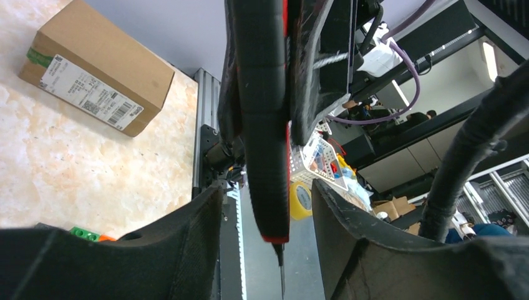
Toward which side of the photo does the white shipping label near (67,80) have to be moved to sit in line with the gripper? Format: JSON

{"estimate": "right"}

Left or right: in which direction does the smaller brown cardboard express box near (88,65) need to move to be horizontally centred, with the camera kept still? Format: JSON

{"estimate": "right"}

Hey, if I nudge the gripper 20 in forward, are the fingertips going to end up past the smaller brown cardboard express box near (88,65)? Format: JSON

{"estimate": true}

